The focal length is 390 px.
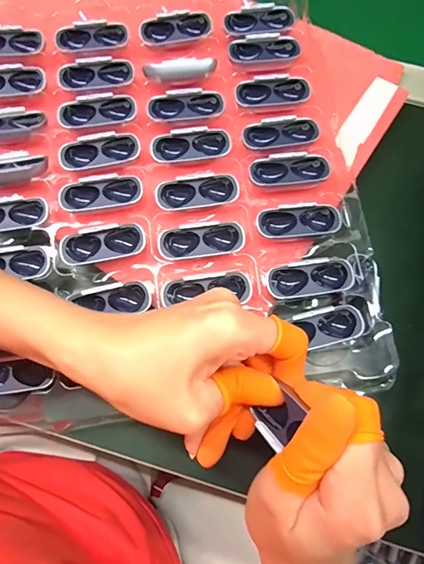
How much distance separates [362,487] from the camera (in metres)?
0.15

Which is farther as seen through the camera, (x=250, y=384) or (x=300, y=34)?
(x=300, y=34)

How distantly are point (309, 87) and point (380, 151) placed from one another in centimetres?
9.1

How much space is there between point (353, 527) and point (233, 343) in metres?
0.08

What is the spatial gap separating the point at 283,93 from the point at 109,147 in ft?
0.48

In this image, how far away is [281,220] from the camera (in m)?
0.29

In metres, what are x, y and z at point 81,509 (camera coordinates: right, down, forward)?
(-0.109, 0.190, 0.329)

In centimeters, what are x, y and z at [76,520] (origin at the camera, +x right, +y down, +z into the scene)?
(-10.6, 18.7, 30.9)

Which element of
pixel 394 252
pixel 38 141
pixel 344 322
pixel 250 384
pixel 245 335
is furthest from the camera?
pixel 394 252

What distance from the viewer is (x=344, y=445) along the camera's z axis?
15.8 centimetres

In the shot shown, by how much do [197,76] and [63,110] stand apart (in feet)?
0.35

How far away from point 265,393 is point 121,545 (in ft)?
0.69

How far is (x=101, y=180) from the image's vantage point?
0.948ft

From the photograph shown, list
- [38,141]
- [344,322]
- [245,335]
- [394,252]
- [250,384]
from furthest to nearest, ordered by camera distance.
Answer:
[394,252] → [38,141] → [344,322] → [250,384] → [245,335]

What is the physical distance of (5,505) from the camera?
26.5 centimetres

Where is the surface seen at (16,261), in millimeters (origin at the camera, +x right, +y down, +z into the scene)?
(-140, -15, 284)

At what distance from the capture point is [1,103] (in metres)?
0.31

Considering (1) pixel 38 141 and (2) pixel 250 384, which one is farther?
(1) pixel 38 141

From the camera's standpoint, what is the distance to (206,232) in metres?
0.28

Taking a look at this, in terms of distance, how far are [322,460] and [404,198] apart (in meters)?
0.26

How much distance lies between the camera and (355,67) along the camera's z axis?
337 millimetres

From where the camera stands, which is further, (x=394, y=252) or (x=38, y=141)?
(x=394, y=252)

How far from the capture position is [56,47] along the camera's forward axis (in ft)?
1.04
